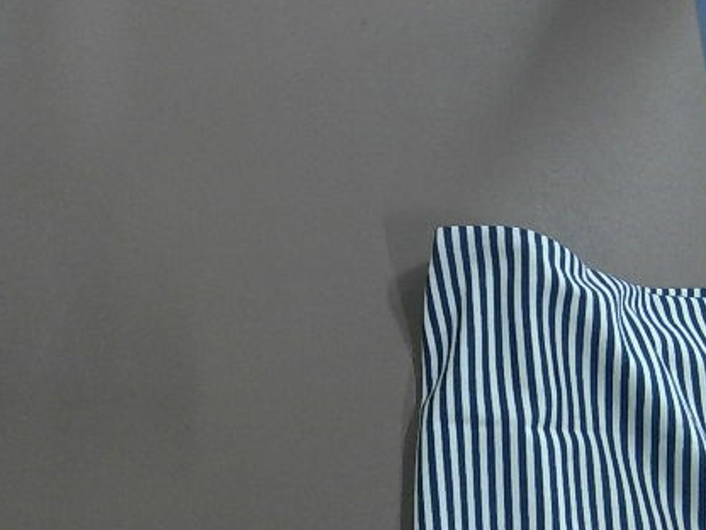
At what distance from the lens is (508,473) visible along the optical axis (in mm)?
330

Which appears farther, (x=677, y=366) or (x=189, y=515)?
(x=677, y=366)

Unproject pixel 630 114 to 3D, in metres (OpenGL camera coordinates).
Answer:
(0.140, 0.075, -0.412)

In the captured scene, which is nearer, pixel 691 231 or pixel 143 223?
pixel 143 223

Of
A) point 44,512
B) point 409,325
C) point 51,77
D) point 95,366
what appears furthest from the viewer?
point 51,77

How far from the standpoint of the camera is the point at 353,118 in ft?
1.288

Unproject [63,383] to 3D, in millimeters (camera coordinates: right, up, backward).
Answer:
(-122, -50, -326)

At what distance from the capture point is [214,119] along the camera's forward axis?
0.383 metres

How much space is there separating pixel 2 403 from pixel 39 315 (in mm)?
41

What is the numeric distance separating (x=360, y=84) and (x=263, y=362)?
151 millimetres

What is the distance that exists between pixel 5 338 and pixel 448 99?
238 millimetres

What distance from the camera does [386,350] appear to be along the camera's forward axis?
1.148ft

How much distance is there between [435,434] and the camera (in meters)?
0.335

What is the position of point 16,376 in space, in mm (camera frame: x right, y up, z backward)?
(-142, -47, -324)

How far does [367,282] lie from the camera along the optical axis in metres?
0.361

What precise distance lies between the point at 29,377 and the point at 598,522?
24.6 centimetres

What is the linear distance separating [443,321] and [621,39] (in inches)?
7.47

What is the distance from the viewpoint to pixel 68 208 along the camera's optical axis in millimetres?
356

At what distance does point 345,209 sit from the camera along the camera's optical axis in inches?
14.70

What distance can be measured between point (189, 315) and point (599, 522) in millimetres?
195

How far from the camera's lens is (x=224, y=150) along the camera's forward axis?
14.85 inches

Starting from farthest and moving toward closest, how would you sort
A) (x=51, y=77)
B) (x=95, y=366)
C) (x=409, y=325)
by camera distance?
(x=51, y=77), (x=409, y=325), (x=95, y=366)

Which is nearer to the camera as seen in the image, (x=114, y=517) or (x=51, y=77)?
(x=114, y=517)
